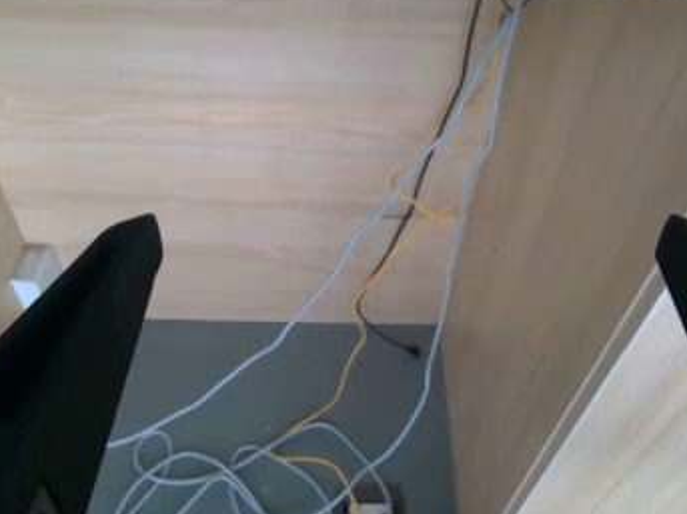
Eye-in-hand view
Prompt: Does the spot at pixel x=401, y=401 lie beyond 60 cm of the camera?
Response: yes

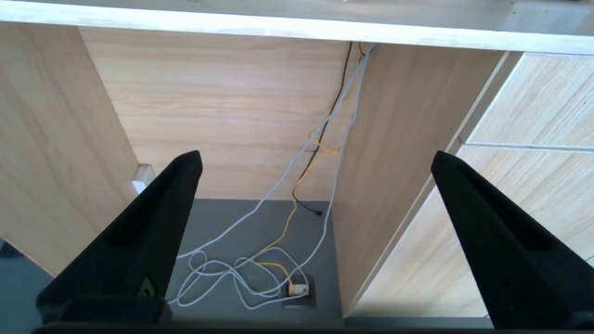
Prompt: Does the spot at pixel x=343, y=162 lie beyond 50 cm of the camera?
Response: yes

